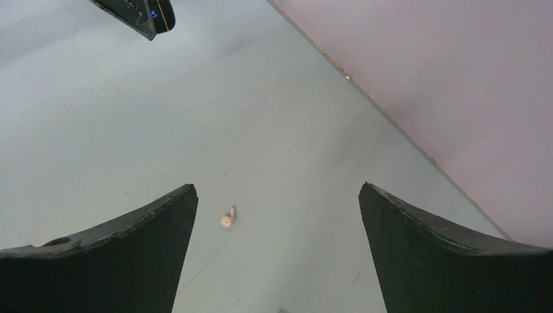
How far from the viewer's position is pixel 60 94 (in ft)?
1.373

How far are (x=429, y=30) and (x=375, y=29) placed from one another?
9.9cm

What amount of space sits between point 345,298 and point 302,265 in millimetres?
85

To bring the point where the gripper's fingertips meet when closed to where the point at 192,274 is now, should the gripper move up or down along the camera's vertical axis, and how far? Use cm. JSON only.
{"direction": "down", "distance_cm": 14.2}

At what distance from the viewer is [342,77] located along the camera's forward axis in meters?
0.621

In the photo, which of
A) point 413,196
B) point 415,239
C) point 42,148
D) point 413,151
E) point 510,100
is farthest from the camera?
point 413,151

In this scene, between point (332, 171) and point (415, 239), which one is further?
point (332, 171)

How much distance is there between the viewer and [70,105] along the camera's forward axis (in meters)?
0.417

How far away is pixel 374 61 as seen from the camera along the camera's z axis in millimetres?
585

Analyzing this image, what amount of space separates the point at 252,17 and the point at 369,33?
0.251 m

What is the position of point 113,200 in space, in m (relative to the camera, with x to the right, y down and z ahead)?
(-0.228, 0.059, 0.385)

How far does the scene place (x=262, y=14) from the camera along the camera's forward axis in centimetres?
62.6

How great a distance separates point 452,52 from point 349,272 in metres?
0.412

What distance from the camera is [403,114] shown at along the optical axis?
60.9 cm

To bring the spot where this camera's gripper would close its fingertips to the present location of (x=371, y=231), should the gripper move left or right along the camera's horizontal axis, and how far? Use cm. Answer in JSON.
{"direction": "right", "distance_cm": 4.4}

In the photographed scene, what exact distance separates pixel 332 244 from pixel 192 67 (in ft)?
1.305

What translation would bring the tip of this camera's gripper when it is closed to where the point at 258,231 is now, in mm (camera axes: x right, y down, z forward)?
(-31, 96, 281)

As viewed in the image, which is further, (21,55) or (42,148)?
(21,55)

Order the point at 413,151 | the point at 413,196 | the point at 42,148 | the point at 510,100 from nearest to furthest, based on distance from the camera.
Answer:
1. the point at 42,148
2. the point at 510,100
3. the point at 413,196
4. the point at 413,151

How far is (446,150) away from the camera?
1.941 ft

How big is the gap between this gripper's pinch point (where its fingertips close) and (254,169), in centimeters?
32.2

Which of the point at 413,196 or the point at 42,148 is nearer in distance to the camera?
the point at 42,148

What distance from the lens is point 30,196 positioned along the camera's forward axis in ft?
1.170

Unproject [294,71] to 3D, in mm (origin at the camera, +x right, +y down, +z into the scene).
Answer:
(32, -181, 587)

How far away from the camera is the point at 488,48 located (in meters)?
0.443

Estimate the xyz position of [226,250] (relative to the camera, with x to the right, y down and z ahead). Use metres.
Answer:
(-0.076, 0.133, 0.405)

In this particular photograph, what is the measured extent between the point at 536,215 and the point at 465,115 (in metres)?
0.245
